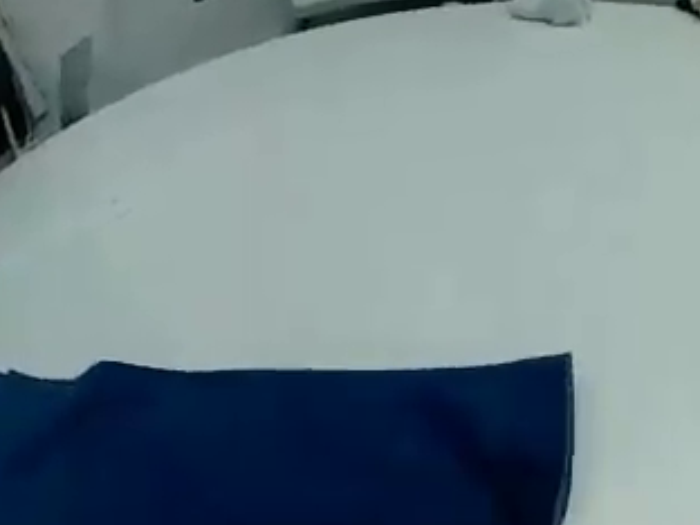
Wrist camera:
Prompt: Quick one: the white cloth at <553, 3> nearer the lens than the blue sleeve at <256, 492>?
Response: No.

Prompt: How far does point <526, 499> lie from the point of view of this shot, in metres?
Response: 0.11

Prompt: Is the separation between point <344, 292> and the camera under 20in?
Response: Yes.

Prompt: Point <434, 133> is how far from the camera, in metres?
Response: 0.32

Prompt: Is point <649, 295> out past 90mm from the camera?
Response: Yes.

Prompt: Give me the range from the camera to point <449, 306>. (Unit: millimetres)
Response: 186

